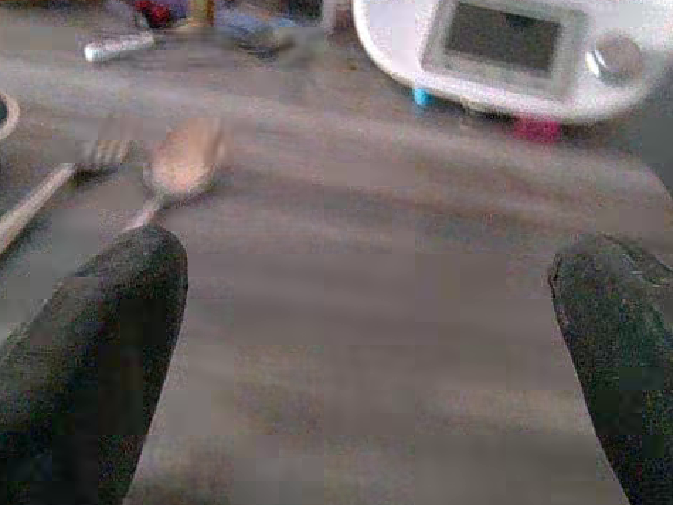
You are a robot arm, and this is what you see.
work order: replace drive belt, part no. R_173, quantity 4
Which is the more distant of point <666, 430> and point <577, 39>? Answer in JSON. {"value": "point <577, 39>"}
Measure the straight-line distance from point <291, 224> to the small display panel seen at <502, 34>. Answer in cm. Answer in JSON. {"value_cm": 27.8}
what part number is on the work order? the part number is R_173.
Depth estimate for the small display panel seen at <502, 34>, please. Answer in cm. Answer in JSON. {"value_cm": 44.9}
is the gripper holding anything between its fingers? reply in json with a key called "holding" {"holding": false}
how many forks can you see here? just one
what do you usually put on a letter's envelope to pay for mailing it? a postage stamp
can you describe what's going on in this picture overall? it's a blurry view of a grayish wood-look surface, with two dark gripper fingers coming in from the lower left and right. a fork and a spoon lie on the left, and a white device with a dark screen and a round knob sits at the top right. some cluttered items are along the top edge.
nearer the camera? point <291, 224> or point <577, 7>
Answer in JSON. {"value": "point <291, 224>"}
